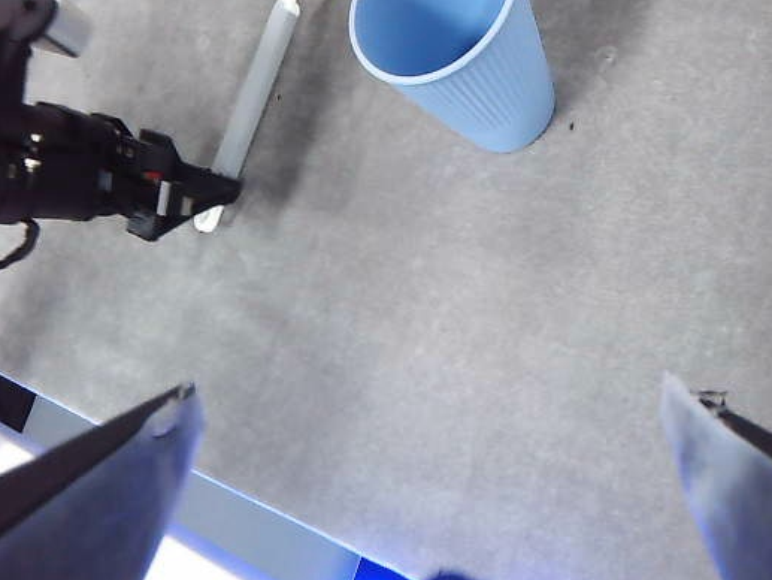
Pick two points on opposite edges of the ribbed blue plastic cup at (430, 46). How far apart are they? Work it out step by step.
True size ≈ 8.0 cm
Edge pixels: (364, 65), (534, 17)
Size in pixels = √((534 - 364)² + (65 - 17)²) = 177 px
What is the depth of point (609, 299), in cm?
34.1
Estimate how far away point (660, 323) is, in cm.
32.8
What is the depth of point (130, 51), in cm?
55.3
